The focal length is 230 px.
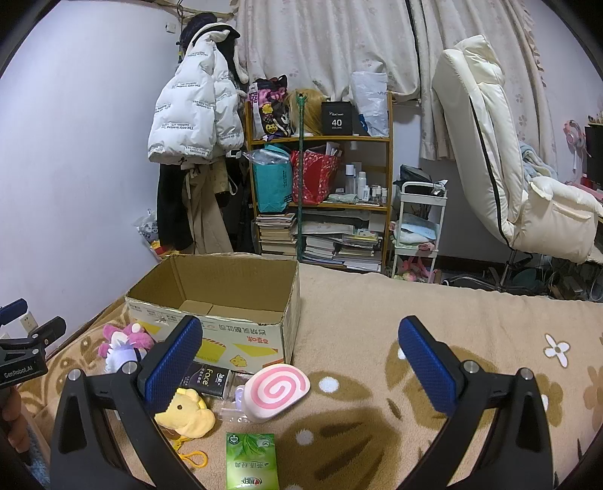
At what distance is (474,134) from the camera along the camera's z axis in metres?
0.53

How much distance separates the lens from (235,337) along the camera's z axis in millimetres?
256

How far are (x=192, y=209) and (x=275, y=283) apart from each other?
0.93 metres

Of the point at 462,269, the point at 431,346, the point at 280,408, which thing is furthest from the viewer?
the point at 462,269

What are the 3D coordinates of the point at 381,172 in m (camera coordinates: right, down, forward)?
(0.439, -0.424, 1.167)

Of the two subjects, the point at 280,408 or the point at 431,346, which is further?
the point at 280,408

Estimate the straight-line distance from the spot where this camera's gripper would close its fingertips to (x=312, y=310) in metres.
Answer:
0.31

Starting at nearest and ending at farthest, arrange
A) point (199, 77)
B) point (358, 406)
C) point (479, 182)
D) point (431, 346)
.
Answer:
point (431, 346)
point (358, 406)
point (479, 182)
point (199, 77)

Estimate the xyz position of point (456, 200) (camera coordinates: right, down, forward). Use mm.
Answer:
(897, -289, 1104)

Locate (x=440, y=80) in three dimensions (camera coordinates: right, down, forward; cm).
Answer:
(58.8, -71.3, 64.5)

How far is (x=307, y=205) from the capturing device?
111.4 centimetres

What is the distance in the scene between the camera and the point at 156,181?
45.27 inches

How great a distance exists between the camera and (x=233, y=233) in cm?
127.1

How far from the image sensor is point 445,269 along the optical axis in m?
1.27

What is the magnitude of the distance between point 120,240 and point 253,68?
1226 mm

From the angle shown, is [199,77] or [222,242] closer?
[199,77]

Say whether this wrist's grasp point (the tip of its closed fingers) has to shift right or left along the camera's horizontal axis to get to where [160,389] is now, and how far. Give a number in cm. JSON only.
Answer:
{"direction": "left", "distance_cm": 5.1}

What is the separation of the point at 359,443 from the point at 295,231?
106.7 centimetres

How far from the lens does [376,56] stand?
0.80m

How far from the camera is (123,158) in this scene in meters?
0.92

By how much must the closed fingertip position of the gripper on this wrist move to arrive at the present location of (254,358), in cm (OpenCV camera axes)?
(-6.0, 10.1, 14.2)

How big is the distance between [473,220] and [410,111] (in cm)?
72.8

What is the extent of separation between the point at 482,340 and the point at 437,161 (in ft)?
3.59

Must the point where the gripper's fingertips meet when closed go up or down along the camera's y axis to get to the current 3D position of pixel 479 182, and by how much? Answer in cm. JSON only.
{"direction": "up", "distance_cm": 27.7}

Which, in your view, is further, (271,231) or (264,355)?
(271,231)

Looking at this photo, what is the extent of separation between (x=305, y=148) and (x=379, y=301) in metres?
0.86

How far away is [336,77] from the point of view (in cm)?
91.8
